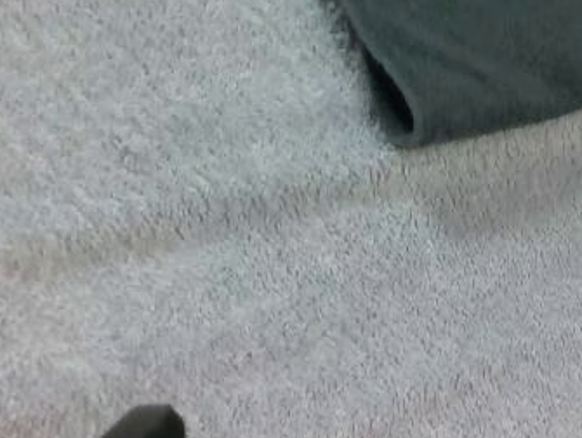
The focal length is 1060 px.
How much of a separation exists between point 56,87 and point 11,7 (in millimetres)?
29

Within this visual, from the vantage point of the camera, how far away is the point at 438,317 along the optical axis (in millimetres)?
382

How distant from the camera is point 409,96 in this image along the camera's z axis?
388 mm

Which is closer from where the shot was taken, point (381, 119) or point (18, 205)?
point (18, 205)

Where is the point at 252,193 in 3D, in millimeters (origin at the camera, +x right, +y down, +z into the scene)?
(-13, -9, 363)

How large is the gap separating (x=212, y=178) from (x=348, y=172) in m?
0.051

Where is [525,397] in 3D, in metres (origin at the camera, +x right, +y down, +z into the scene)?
(0.087, 0.066, 0.389)

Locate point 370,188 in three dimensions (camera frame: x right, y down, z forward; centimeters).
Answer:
(2.9, -1.1, 38.2)

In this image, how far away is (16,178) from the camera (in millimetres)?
334

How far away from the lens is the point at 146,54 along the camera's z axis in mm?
358

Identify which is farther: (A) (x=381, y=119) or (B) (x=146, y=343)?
(A) (x=381, y=119)

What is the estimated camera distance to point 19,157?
336 mm

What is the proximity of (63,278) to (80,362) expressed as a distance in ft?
0.084

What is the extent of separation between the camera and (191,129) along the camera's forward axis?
0.359 meters

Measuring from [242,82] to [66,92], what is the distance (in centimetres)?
5.9

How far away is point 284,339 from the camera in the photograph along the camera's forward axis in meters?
0.357

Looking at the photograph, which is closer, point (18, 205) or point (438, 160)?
point (18, 205)

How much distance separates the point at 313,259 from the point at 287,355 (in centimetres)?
3.4

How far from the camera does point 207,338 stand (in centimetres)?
34.7

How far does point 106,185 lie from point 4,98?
0.132 feet

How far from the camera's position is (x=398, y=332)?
1.227 feet
